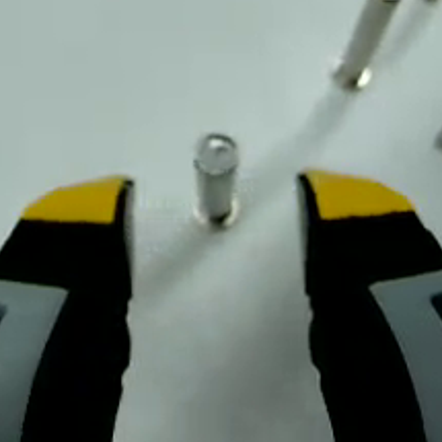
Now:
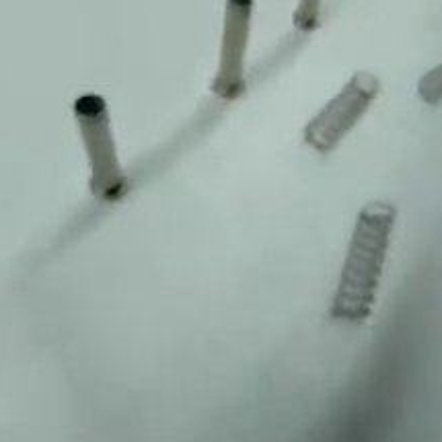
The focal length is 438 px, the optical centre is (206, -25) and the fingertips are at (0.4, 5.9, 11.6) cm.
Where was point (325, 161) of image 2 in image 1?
out of view
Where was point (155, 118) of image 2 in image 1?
[271, 117]
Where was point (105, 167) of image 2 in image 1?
[217, 195]
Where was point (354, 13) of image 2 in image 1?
out of view
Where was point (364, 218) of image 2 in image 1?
out of view
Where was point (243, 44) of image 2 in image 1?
[379, 37]
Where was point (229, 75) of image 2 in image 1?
[355, 65]
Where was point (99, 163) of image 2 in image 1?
[210, 189]
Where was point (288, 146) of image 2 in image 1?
[420, 154]
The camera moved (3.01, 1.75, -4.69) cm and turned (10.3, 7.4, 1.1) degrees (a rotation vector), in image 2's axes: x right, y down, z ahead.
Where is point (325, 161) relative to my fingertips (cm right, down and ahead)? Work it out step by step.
Same point in image 1: out of view, so can't triangulate
Estimated depth ≈ 18.9 cm
Right of the camera ≈ 5.7 cm
Down from the camera ≈ 8.8 cm
From the fingertips = (right, down, depth) - fingertips = (5.7, 8.8, 18.9) - (0.4, 5.9, 11.6) = (5.3, 2.9, 7.3) cm
Would closing now pinch that exact spot? no
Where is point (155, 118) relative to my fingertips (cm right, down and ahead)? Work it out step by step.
Same point in image 1: (271, 117)
Lens distortion: small
Without the rotation = (271, 117) rotated by (-10.3, -7.4, -1.1) degrees = (220, 207)
Disparity in y = 207 - 118 = 89 px
Pixels from centre = 207 - (-25) = 232 px
Depth = (focal length × move down - pixels from centre × move ahead) / disparity = (438 × 1.75 - 232 × (-4.69)) / 89 = (766.5 - (-1088.08)) / 89 = 1854.58 / 89 = 20.8 cm
Right of the camera ≈ -2.5 cm
Down from the camera ≈ 7.1 cm
From the fingertips = (right, down, depth) - fingertips = (-2.5, 7.1, 20.8) - (0.4, 5.9, 11.6) = (-2.9, 1.2, 9.2) cm
Would closing now pinch that exact spot? no
